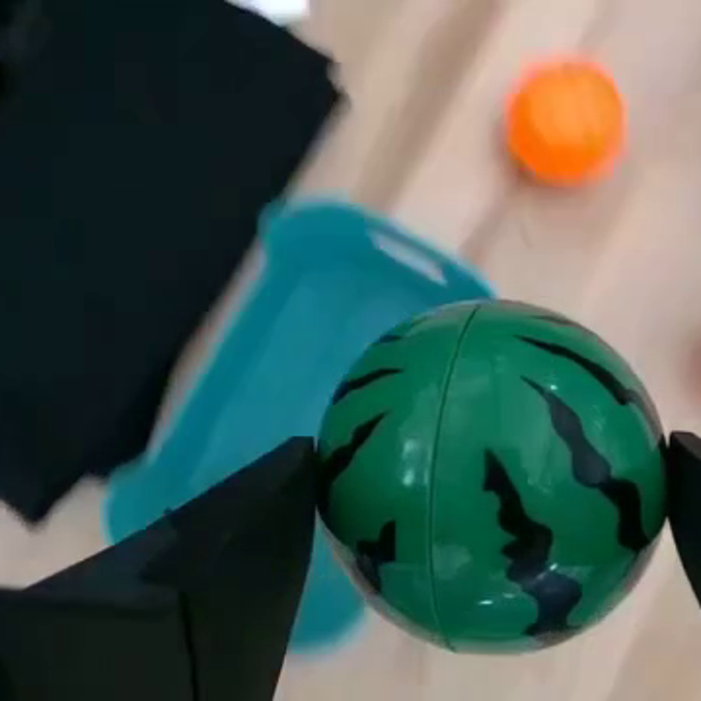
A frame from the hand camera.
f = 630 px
Q: If the hand sits mid-frame, which side of it, left or right, has less room to spare because of the orange ball at (567, 110)?
A: right
Q: If the robot was trying to centre the orange ball at (567, 110), did its aim overshoot to the right?
A: no
